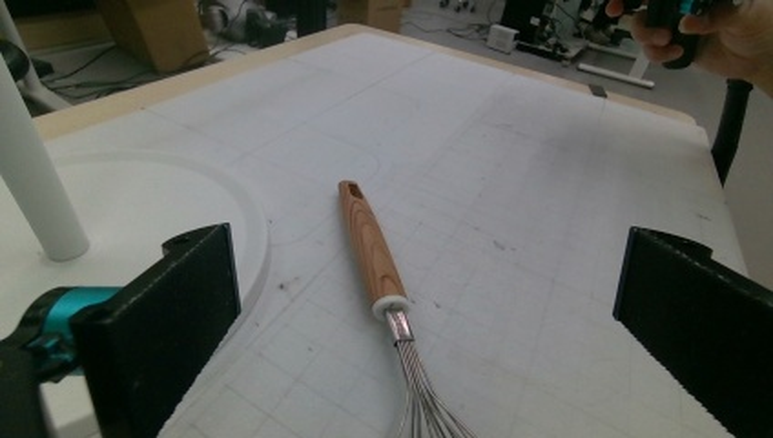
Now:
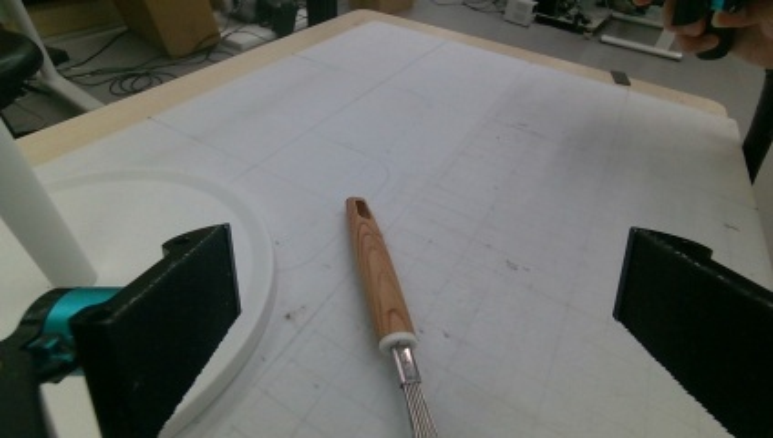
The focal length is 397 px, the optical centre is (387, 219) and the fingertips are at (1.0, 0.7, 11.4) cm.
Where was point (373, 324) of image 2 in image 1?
[366, 292]
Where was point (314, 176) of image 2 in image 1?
[307, 163]
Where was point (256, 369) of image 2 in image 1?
[249, 333]
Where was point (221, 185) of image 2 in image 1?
[216, 168]
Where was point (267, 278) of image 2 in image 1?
[260, 252]
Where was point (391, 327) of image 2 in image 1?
[384, 291]
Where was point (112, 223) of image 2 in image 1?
[106, 198]
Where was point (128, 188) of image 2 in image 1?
[123, 168]
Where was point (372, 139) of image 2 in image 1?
[363, 133]
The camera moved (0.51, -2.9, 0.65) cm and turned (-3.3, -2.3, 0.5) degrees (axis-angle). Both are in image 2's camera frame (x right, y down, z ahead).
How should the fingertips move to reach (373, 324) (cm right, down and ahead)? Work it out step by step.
Same point in image 1: (366, 292)
Lens distortion: small
Without the rotation = (366, 292) rotated by (3.3, 2.3, -0.5) degrees = (383, 269)
Shift in y = 269 - 324 = -55 px
Pixels from centre = 269 - 219 = 50 px
Depth = (focal length * move down - pixels from centre * move ahead) / shift = (397 * (-2.9) - 50 * 0.65) / (-55) = (-1151.3 - 32.5) / (-55) = -1183.8 / (-55) = 21.5 cm
Right of the camera = (x - centre x) * depth / focal length = (373 - 387) * 21.5 / 397 = -0.8 cm
Down from the camera = (y - centre y) * depth / focal length = (324 - 219) * 21.5 / 397 = 5.7 cm
From the fingertips = (right, down, depth) - fingertips = (-0.8, 5.7, 21.5) - (1.0, 0.7, 11.4) = (-1.8, 5.0, 10.1) cm
Between the fingers? no
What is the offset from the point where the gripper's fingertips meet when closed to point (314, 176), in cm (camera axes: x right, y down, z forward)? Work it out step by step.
Same point in image 1: (307, 163)
Lens distortion: small
Without the rotation = (307, 163) rotated by (3.3, 2.3, -0.5) degrees = (322, 141)
Shift in y = 141 - 176 = -35 px
Pixels from centre = 141 - 219 = -78 px
Depth = (focal length * move down - pixels from centre * move ahead) / shift = (397 * (-2.9) - (-78) * 0.65) / (-35) = (-1151.3 - (-50.7)) / (-35) = -1100.6 / (-35) = 31.4 cm
Right of the camera = (x - centre x) * depth / focal length = (314 - 387) * 31.4 / 397 = -5.8 cm
Down from the camera = (y - centre y) * depth / focal length = (176 - 219) * 31.4 / 397 = -3.4 cm
From the fingertips = (right, down, depth) - fingertips = (-5.8, -3.4, 31.4) - (1.0, 0.7, 11.4) = (-6.8, -4.1, 20.0) cm
Between the fingers? no
